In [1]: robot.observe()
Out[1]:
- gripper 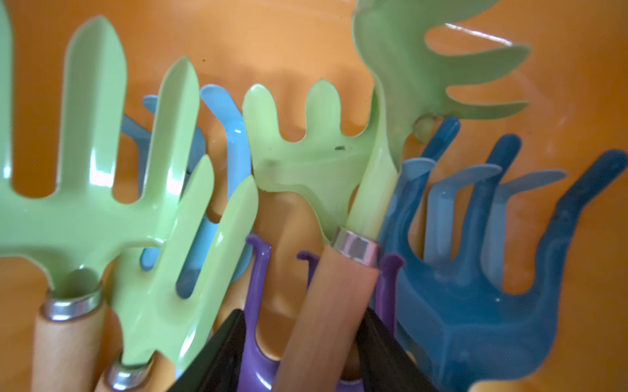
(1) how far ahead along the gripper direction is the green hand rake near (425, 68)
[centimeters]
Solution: Estimated 4.0 cm.
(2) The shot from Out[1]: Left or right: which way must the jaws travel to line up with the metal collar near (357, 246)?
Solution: Right, I think.
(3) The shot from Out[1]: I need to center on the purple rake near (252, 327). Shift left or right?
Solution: Left, judging by the image.
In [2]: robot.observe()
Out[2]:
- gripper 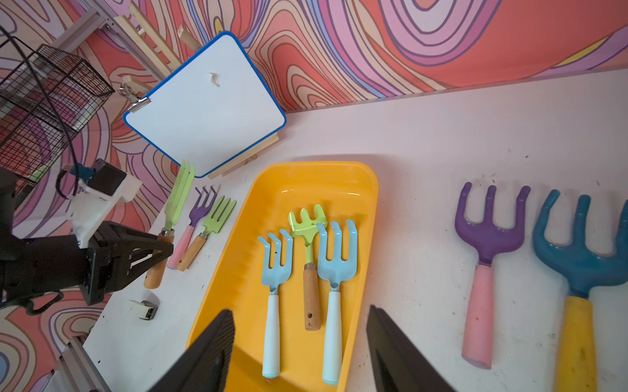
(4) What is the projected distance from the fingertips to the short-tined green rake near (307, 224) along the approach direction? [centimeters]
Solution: Still 27.9 cm.
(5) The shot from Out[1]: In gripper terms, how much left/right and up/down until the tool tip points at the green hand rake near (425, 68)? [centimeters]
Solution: Move the gripper 4.9 cm to the right and 9.1 cm up.
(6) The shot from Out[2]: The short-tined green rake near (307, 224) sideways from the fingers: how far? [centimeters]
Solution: Maybe 0.4 cm to the right.
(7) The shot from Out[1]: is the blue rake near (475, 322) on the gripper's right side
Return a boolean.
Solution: true
